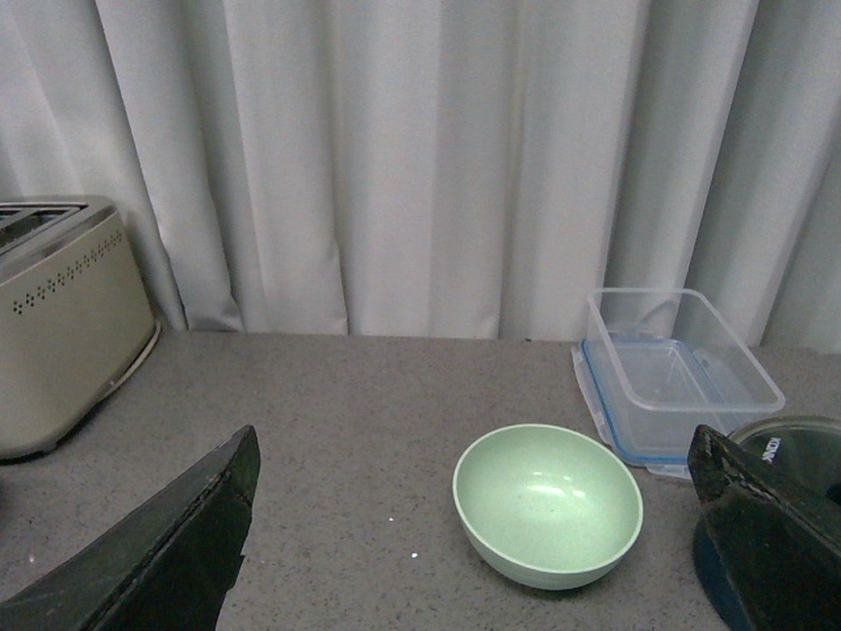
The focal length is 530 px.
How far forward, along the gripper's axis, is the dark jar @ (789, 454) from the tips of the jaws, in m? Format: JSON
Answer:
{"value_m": 0.214}
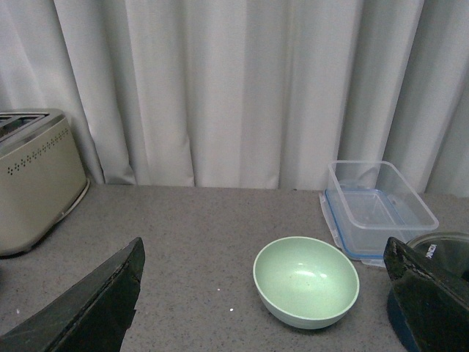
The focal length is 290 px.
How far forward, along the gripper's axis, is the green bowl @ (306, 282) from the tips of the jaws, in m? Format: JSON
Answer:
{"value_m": 0.218}
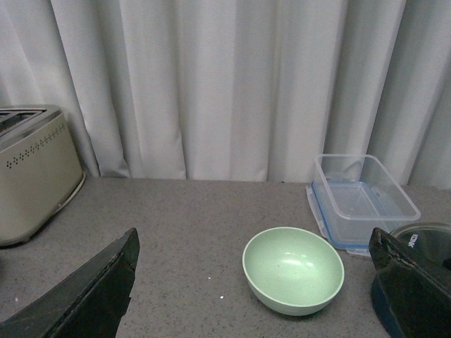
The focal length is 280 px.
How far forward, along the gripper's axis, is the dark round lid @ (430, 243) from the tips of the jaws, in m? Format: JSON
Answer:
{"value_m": 0.216}
